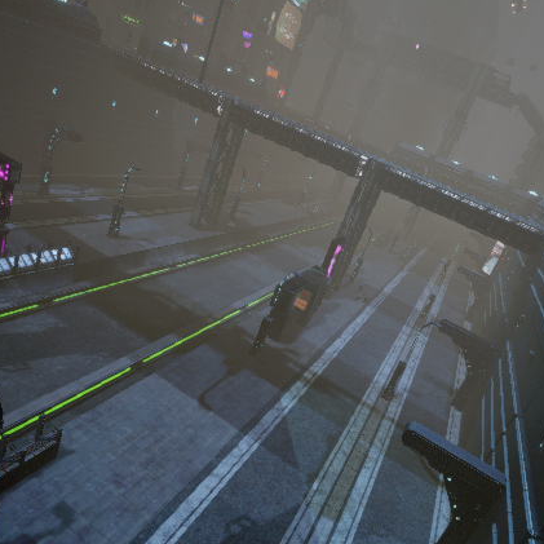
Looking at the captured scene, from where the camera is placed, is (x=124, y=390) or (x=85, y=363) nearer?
(x=124, y=390)

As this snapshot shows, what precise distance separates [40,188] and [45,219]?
14.5 feet

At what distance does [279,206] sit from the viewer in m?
57.9

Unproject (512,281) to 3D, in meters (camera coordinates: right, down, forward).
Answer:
(19.11, 0.70, 30.76)

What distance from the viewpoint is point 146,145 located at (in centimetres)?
4741

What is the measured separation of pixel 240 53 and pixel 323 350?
192ft

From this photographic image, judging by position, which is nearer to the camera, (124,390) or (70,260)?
(124,390)

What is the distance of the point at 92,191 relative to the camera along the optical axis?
3934 centimetres

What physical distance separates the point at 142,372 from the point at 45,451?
709 cm

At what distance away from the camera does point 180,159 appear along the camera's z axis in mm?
53412

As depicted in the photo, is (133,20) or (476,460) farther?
(133,20)

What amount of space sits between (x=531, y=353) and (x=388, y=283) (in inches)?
1030

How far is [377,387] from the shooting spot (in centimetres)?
2521

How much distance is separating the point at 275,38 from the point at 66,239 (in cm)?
6140

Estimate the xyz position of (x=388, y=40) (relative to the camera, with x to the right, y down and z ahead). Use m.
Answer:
(20.28, -40.27, 68.15)

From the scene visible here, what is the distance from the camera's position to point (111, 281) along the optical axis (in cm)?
2764

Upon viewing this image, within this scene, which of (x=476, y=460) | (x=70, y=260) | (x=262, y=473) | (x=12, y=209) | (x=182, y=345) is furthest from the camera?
(x=12, y=209)

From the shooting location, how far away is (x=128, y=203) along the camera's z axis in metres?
39.7

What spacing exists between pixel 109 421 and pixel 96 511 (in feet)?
12.1

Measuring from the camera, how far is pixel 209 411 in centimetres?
1945

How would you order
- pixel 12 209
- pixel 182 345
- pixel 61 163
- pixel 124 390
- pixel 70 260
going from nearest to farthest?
pixel 124 390
pixel 182 345
pixel 70 260
pixel 12 209
pixel 61 163

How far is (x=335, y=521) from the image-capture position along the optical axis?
16.2 meters

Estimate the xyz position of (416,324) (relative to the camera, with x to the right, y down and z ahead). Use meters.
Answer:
(12.98, 4.67, 35.73)
